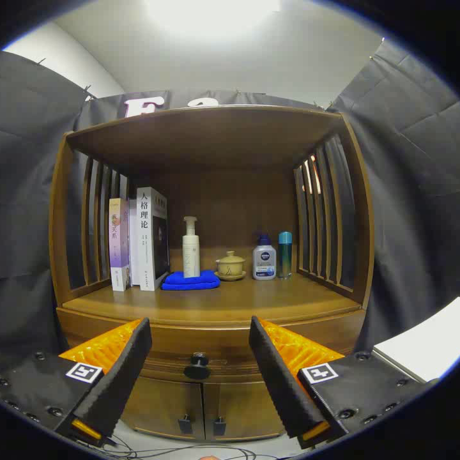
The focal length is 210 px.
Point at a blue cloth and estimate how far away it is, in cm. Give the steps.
Location: (176, 283)
Endpoints: (162, 281), (218, 279)
Apparent size = sqrt((218 - 162)^2 + (281 - 279)^2) = 56 px
Physical size ≈ 12.7 cm
Depth = focal length * physical size / apparent size = 210 * 12.7 / 56 = 47.6 cm
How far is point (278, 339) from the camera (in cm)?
11.0
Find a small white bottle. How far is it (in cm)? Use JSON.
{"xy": [264, 254], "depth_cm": 52.4}
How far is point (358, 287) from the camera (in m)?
0.28
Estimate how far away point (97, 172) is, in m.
0.46
